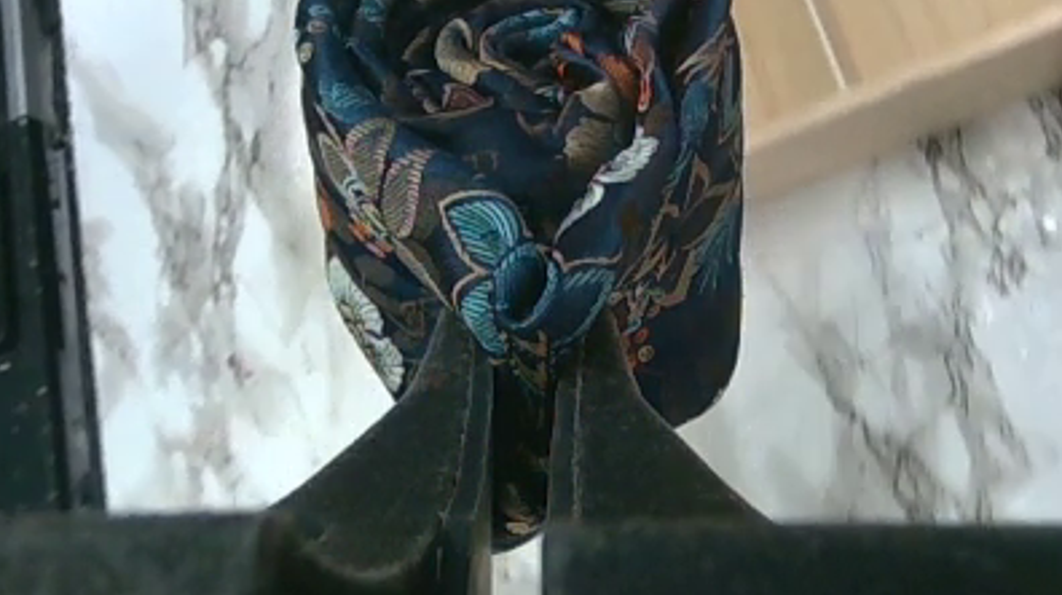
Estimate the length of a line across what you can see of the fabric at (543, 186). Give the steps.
Real size ≈ 5.8 cm
Opposite edges: (317, 198), (737, 176)
Apparent size = √((737 - 317)² + (198 - 176)²) = 421 px
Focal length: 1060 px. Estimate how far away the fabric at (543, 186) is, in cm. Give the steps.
Distance from the camera = focal length · real size / apparent size = 1060 · 5.8 / 421 = 14.6 cm
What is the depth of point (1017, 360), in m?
0.29
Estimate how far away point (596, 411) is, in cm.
10.3
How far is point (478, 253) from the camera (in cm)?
11.7
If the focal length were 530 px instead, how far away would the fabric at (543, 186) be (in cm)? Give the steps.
Distance from the camera = focal length · real size / apparent size = 530 · 5.8 / 421 = 7.3 cm
